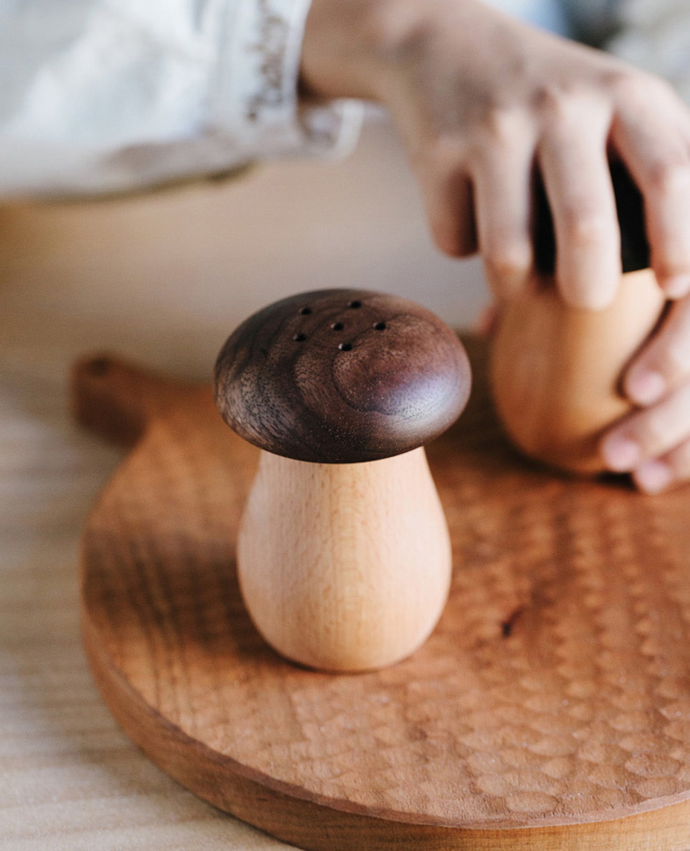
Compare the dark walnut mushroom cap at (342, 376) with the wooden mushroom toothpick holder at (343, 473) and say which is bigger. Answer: the wooden mushroom toothpick holder
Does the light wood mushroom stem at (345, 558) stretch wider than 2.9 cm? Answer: yes
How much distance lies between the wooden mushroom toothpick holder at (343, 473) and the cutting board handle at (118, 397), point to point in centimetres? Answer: around 14.6 cm
